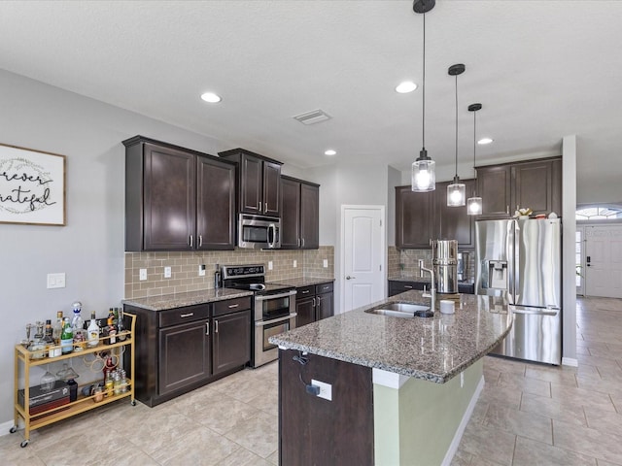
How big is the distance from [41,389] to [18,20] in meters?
2.51

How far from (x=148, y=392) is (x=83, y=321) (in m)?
0.83

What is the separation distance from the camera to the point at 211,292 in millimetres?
3658

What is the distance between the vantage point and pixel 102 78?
256cm

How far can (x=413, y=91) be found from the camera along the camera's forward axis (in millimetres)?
2756

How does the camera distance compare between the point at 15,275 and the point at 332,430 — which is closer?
the point at 332,430

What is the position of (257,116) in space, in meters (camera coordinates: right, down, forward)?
(-0.55, -1.19, 3.33)

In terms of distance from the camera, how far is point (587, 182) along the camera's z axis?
6.53 metres

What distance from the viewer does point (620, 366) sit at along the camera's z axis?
12.7 ft

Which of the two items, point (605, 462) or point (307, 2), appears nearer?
point (307, 2)

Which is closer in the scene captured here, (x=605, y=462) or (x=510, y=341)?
(x=605, y=462)

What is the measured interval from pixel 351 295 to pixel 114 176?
11.8 ft

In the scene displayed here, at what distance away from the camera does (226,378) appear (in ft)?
11.5

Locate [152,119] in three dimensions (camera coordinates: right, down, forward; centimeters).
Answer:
(-164, -117, 339)

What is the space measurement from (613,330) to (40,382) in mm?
7829

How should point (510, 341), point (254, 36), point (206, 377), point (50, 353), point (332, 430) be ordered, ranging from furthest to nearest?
point (510, 341) > point (206, 377) > point (50, 353) > point (254, 36) > point (332, 430)

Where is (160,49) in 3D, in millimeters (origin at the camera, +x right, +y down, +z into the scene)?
(-997, -1216, 2180)

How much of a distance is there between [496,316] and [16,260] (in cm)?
353

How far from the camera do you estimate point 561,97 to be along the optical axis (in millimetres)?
2838

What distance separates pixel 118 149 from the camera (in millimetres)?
3117

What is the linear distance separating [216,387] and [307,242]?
2511mm

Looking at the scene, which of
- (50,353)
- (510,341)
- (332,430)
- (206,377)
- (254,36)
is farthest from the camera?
(510,341)

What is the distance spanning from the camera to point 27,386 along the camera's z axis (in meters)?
2.27
